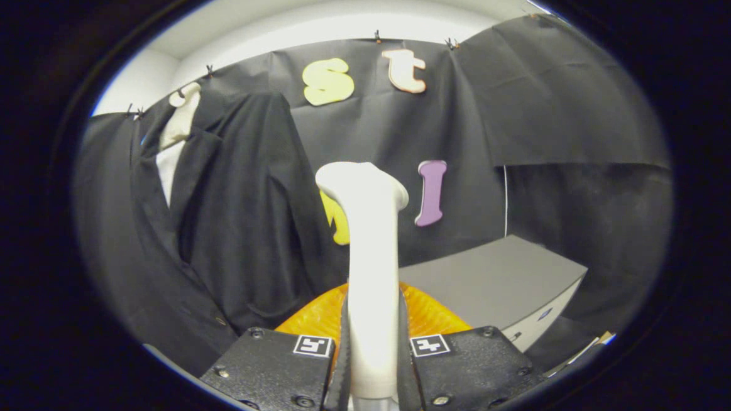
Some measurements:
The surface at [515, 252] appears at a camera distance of 17.8 inches.
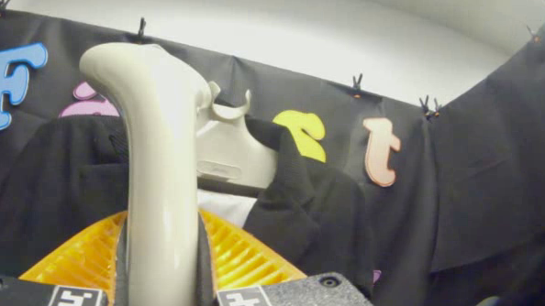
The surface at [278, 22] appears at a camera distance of 65.2 inches.
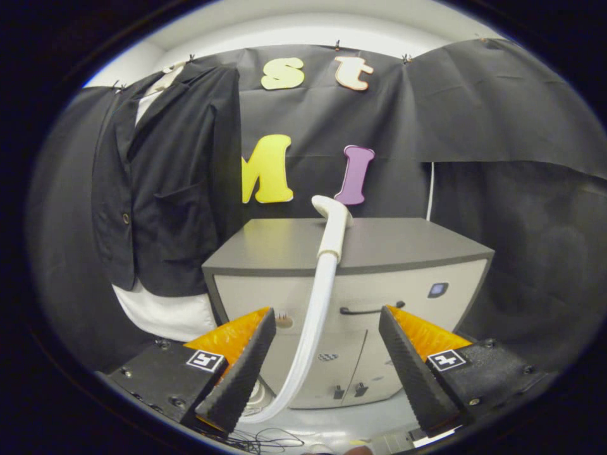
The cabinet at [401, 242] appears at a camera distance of 14.3 inches.
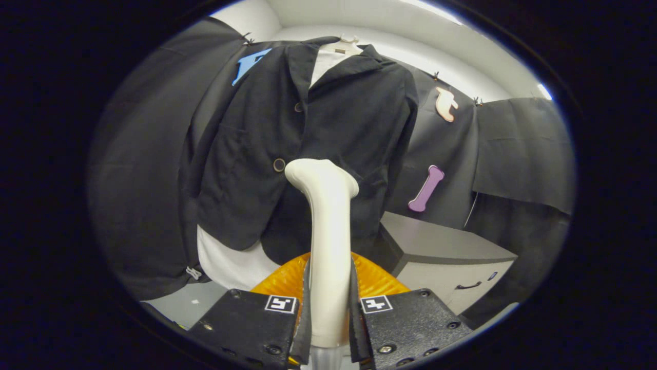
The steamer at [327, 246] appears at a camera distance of 4.5 inches.
